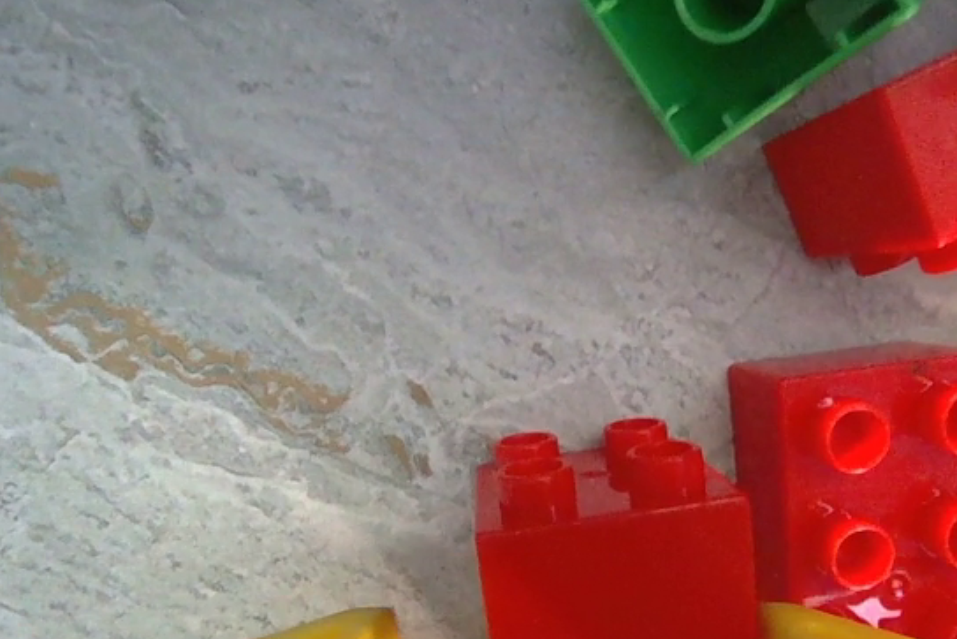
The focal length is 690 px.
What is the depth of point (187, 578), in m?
0.104
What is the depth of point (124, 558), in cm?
10.2
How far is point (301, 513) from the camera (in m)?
0.105
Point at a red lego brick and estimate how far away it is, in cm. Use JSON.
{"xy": [613, 546], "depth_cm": 8.0}
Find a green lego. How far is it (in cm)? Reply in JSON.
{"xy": [718, 41], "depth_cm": 8.6}
